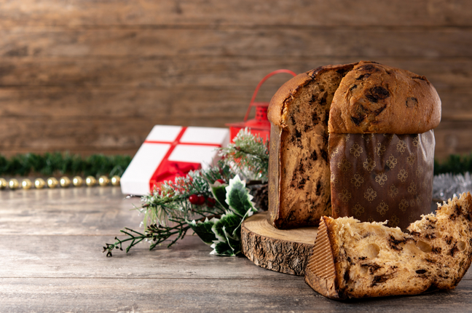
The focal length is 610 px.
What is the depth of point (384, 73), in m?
0.540
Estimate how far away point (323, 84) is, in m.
0.575
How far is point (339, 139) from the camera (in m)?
0.542
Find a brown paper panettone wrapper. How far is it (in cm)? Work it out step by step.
Location: (382, 176)
Endpoints: (331, 175), (432, 177)
Size in pixels = sqrt((432 - 331)^2 + (177 - 175)^2) = 101 px
Physical size: about 8.9 cm
Depth = focal length * physical size / size in pixels = 610 * 8.9 / 101 = 53.8 cm
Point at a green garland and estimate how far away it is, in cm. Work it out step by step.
Location: (213, 205)
Endpoints: (106, 255), (268, 159)
Size in pixels = sqrt((268 - 106)^2 + (255 - 159)^2) = 188 px
Physical size: about 20.1 cm
Depth = focal length * physical size / size in pixels = 610 * 20.1 / 188 = 65.2 cm
